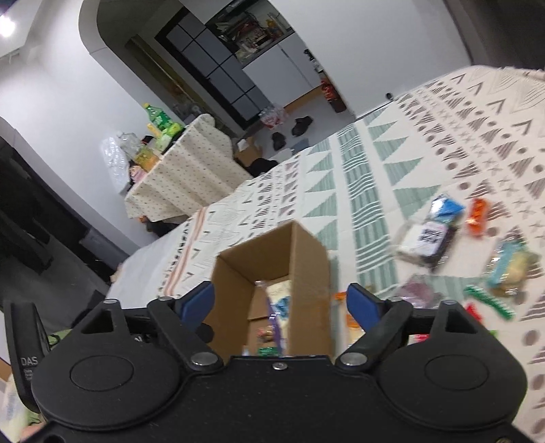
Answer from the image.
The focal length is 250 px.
**Roughly how far is the orange packet at pixel x=476, y=213 from the dark-and-white bag at pixel x=427, y=238 in the actual scene?**
7.2 cm

**Roughly how far is the box at pixel x=307, y=253 from the green strip at pixel x=488, y=302 in the actual scene?**
21.8 cm

**Roughly how far is the point at x=362, y=300 from the point at x=437, y=215 in the actual scene?**
22.8 cm

**Roughly how far is the point at x=446, y=41 from the point at x=171, y=267 in the actual scene?**
181.8 cm

**Roughly how far is the point at x=73, y=237 from the point at x=63, y=181 in the actual scene?**
108.3 cm

